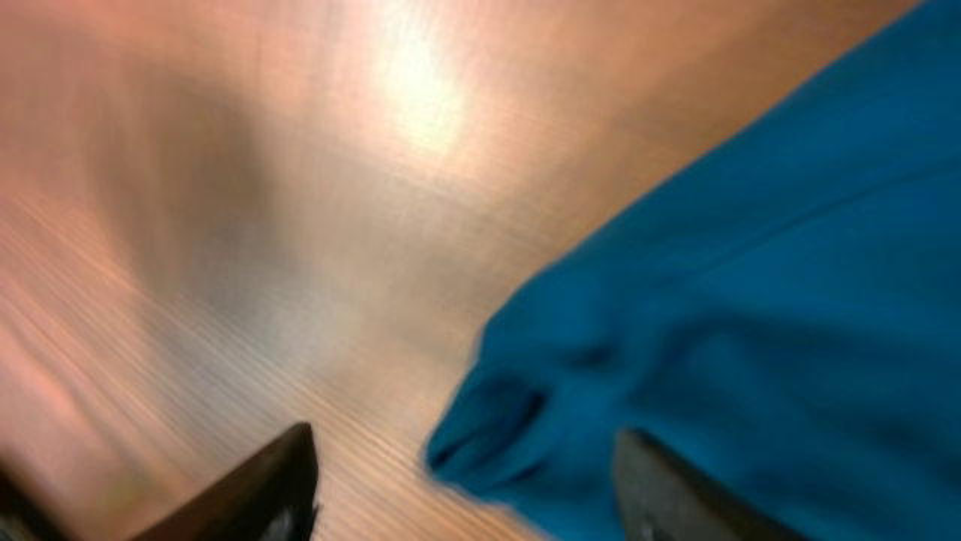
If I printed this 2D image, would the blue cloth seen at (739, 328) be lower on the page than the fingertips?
no
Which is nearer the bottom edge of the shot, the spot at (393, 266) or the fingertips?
the fingertips
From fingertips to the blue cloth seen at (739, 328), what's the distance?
about 0.121 m
